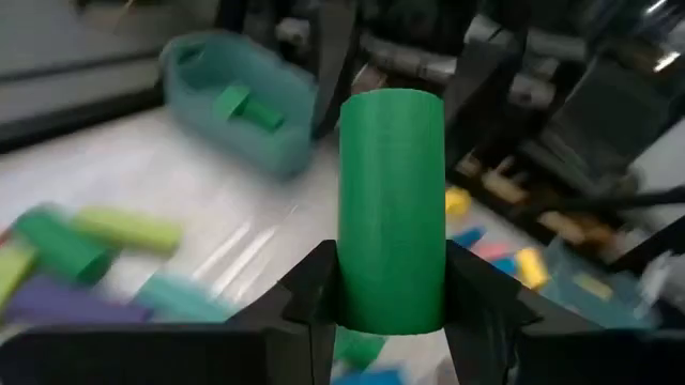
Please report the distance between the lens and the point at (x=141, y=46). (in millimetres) 2120 millimetres.
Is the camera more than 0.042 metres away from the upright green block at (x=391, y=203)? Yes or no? Yes.
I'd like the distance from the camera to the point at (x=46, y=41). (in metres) 1.774 metres.
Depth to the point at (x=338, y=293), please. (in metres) 0.089 metres.
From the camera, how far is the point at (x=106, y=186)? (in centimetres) 31.4 centimetres.
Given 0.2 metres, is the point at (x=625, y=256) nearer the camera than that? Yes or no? No.
